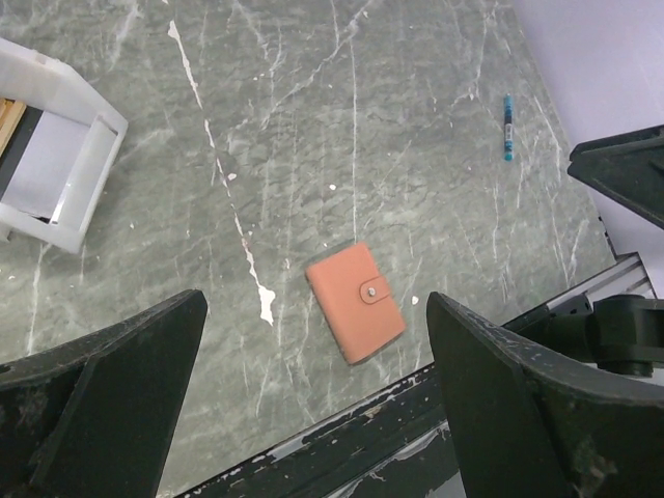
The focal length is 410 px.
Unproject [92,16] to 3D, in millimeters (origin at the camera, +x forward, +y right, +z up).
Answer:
(380, -225, 223)

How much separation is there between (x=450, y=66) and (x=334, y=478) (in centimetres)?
56.0

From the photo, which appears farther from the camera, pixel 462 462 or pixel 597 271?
pixel 597 271

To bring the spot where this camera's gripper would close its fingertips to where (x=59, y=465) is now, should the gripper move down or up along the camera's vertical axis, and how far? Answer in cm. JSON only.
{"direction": "down", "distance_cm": 1.9}

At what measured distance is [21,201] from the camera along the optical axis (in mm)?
305

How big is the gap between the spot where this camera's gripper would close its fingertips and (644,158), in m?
0.177

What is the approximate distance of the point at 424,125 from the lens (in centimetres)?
54.3

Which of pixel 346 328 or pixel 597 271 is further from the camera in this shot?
pixel 597 271

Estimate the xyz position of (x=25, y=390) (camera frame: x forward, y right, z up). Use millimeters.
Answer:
(63, -48, -22)

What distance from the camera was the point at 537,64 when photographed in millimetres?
702

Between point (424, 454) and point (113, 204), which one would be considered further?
point (424, 454)

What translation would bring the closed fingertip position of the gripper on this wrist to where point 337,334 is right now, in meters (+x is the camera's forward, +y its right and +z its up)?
(0.253, 0.005, -0.063)

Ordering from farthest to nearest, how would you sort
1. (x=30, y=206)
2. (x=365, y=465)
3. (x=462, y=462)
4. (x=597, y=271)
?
(x=597, y=271) → (x=365, y=465) → (x=30, y=206) → (x=462, y=462)

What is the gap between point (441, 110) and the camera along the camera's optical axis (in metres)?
0.564

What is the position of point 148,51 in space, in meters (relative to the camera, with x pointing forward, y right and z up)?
(0.397, -0.180, 0.198)

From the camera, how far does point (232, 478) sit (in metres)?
0.342

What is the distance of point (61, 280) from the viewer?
0.321m

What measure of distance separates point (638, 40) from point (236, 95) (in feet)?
2.077

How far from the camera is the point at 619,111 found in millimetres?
668

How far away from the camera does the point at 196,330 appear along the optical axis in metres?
0.142

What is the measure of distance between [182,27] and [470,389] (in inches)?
17.97

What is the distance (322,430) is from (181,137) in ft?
1.024

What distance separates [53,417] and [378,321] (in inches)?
14.35

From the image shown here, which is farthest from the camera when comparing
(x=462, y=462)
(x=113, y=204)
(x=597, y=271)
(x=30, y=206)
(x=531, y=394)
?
(x=597, y=271)

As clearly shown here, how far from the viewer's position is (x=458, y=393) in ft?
0.370

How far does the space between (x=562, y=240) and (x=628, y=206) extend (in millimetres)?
455

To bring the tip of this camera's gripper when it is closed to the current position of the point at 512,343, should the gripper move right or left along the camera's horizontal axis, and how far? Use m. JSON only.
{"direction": "right", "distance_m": 0.041}
